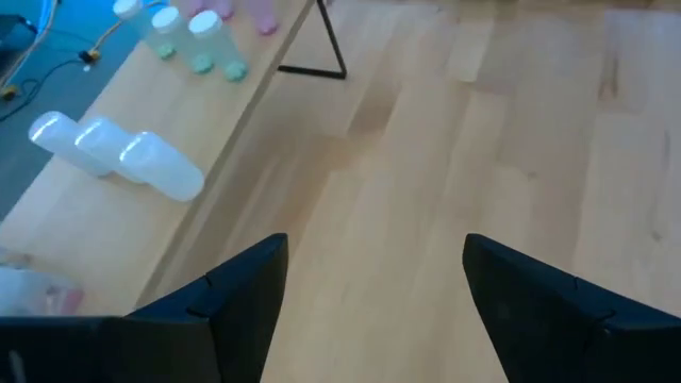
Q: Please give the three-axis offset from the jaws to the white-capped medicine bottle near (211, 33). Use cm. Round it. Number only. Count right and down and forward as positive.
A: -13, -9, 23
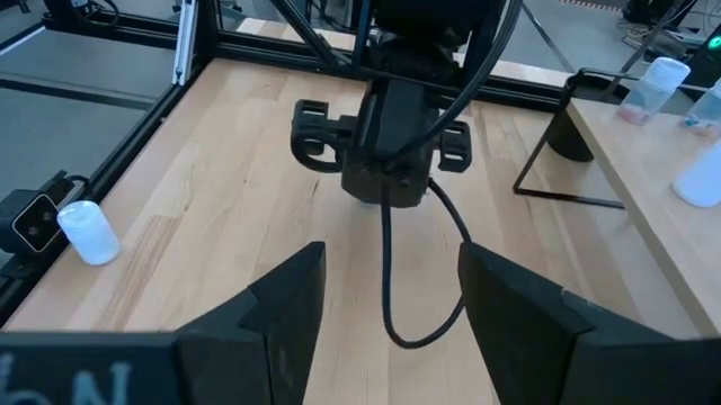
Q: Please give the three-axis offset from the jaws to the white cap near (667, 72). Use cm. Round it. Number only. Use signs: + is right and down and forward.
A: 30, -5, 29
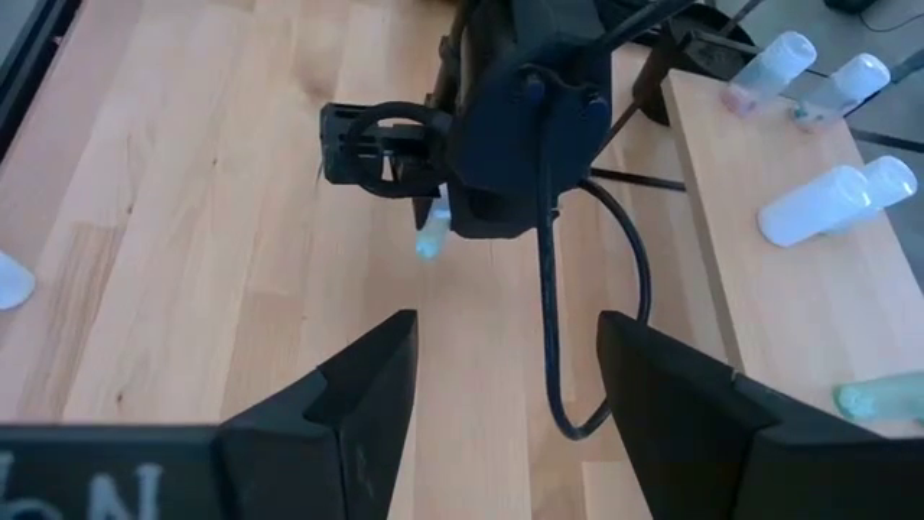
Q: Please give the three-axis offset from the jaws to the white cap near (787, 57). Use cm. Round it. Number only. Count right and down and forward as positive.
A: 24, -7, 29
